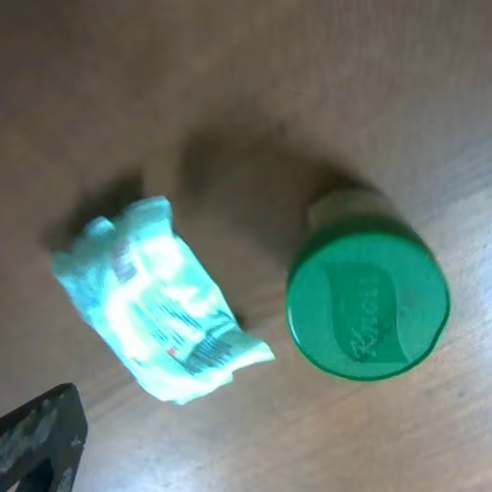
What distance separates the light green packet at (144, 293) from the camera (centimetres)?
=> 23.0 centimetres
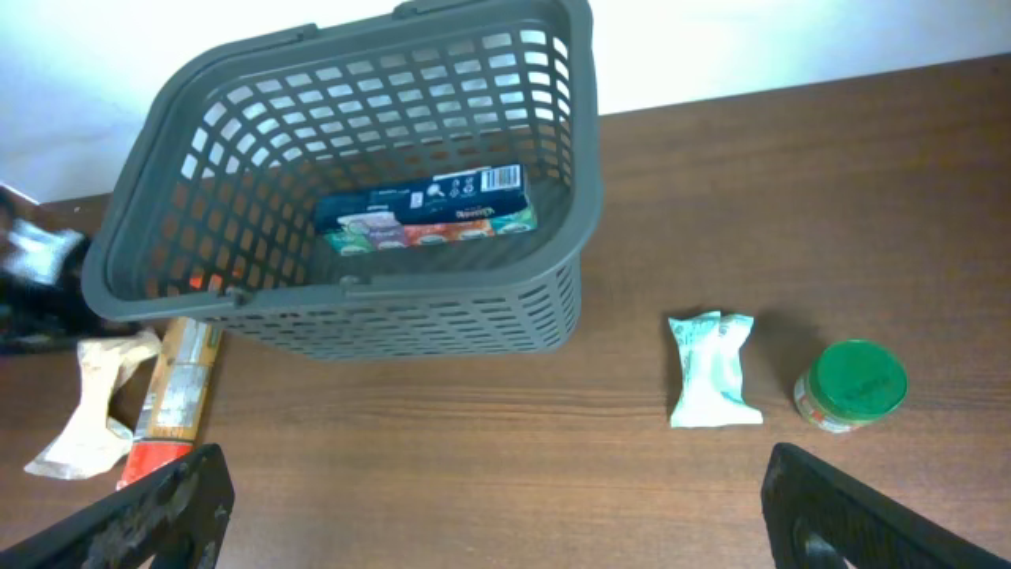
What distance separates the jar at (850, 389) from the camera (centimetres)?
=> 42.6 centimetres
